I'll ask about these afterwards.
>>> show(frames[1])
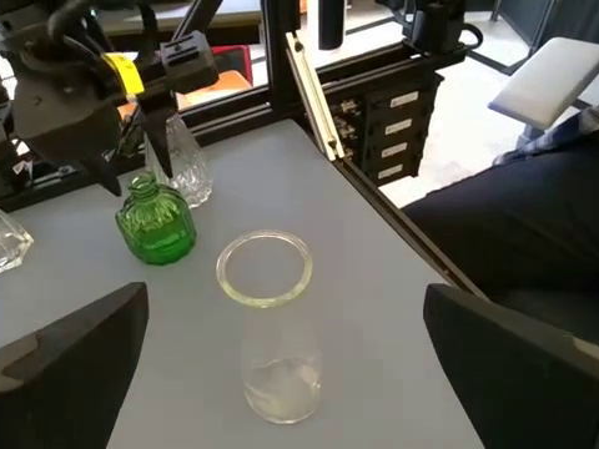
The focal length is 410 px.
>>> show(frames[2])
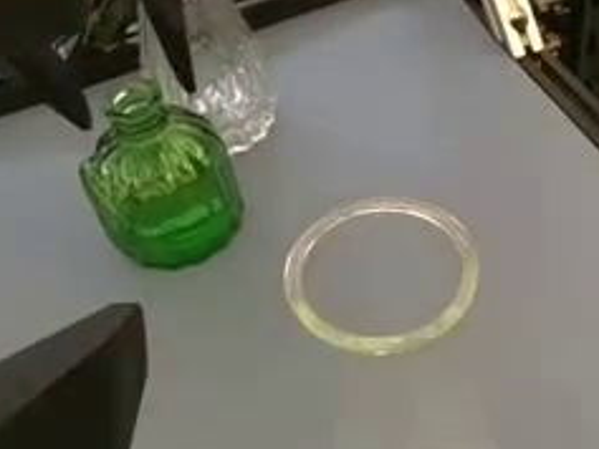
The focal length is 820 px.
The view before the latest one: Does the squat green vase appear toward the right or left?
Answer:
Left.
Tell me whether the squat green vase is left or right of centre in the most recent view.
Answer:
Left.
